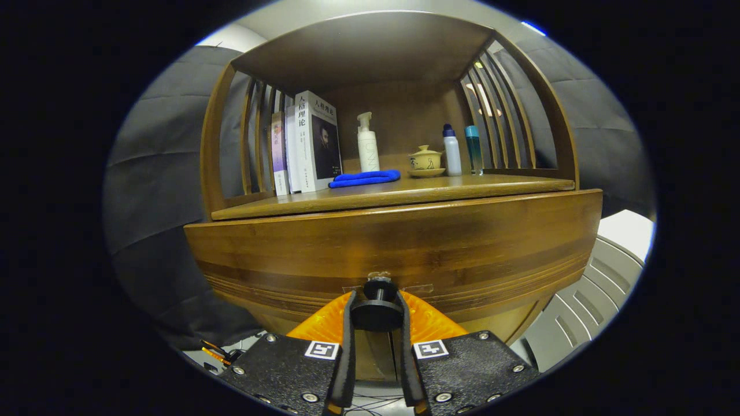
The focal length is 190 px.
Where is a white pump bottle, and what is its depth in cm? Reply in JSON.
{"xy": [366, 136], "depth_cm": 41.3}
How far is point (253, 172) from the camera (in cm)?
34.7
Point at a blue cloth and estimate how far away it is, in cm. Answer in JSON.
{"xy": [378, 177], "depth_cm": 37.7}
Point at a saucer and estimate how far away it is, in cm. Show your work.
Location: (422, 172)
Edge pixels: (409, 174), (443, 172)
Span in the image = √((443 − 409)² + (174 − 172)²) = 34 px
Physical span ≈ 7.7 cm
Depth = focal length × physical span ÷ span in the image = 190 × 7.7 ÷ 34 = 43.0 cm
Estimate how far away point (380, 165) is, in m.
0.532
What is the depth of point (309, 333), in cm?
7.7
